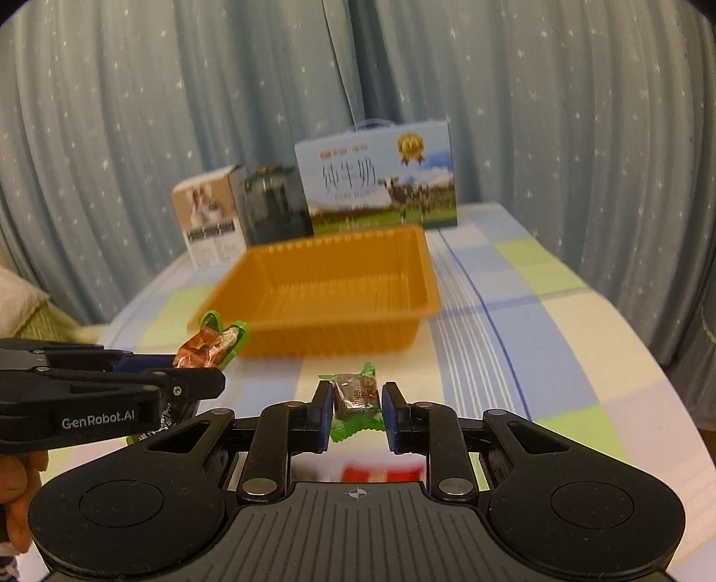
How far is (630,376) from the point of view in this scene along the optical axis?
0.25 meters

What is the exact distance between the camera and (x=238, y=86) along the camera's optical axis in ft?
2.11

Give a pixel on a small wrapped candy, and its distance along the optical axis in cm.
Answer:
(356, 392), 14.0 cm

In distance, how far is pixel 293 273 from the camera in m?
0.49

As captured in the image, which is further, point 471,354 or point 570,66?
point 570,66

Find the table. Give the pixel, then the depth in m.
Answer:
(515, 358), 0.313 m

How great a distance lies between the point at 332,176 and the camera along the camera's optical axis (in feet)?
1.84

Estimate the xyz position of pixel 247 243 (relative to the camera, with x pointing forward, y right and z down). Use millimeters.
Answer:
(641, -223, -135)

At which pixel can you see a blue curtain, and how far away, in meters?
[134, 134], 0.683 meters

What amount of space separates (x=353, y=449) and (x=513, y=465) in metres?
0.23

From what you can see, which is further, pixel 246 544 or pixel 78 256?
pixel 78 256

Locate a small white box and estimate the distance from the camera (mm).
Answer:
(210, 220), 602 mm

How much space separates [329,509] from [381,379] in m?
0.28

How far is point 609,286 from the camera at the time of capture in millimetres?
924

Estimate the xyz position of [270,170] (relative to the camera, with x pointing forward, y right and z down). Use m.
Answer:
(0.573, -0.162, -0.261)

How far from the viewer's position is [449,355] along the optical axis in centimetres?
33.9

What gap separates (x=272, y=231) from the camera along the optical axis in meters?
0.61

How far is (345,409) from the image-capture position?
0.13m

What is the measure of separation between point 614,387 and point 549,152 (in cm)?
67.0

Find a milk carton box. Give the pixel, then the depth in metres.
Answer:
(381, 179), 0.564 metres

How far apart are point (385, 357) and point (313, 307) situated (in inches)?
5.61

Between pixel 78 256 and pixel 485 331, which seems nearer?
pixel 485 331

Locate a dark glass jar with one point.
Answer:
(275, 204)
